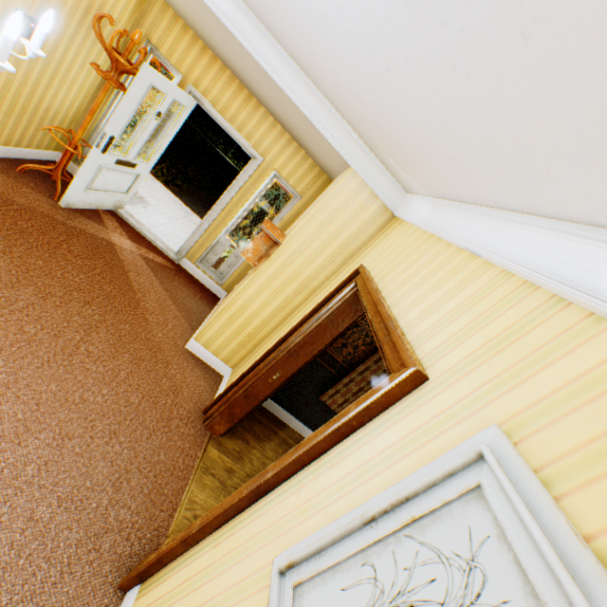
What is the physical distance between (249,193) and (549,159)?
14.6 ft

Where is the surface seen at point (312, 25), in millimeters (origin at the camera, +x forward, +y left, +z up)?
(1687, -50, 1547)

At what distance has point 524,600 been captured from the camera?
2.08 feet

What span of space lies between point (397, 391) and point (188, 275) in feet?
15.6

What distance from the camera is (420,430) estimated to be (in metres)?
1.15

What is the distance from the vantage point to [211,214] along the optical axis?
5016mm

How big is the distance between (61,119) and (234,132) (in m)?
2.41

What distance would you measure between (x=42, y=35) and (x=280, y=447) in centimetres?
416

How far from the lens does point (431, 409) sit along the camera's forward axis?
117cm

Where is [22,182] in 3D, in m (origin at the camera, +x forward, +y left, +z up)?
(3.90, 3.62, 1.55)

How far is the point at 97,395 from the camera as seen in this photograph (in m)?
2.74

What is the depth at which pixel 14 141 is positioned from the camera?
155 inches

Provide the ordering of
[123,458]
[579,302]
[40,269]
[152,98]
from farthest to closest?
[152,98] → [40,269] → [123,458] → [579,302]

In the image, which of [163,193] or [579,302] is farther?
[163,193]

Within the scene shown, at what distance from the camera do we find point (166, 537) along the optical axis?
238cm

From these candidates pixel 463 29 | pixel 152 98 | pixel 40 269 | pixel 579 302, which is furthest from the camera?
pixel 152 98

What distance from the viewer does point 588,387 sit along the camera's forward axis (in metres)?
0.83

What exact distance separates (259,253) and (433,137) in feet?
8.30

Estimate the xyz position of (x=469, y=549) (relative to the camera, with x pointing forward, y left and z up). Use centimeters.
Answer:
(76, -42, -62)

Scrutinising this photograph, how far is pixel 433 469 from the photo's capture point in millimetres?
960

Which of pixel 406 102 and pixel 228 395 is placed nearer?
pixel 406 102

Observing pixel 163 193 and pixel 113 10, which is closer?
pixel 113 10

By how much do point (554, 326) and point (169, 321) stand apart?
4.09m
